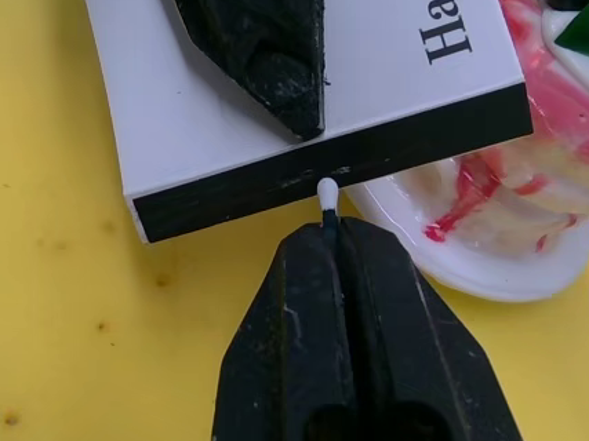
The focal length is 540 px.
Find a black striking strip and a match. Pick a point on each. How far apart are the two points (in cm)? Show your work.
Black striking strip: pixel (396, 149), depth ≈ 10.8 cm
Match: pixel (326, 195), depth ≈ 11.0 cm
Difference in the image plane ≈ 1.7 cm
Depth difference = 11.0 − 10.8 = 0.2 cm
Straight-line distance = √(difference in the image plane² + depth difference²) = √(1.7² + 0.2²) = 1.7 cm
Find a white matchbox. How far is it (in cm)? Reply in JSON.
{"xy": [377, 80], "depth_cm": 10.6}
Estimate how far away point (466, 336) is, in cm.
7.0
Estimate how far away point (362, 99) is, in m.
0.11
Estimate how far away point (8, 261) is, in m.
0.14
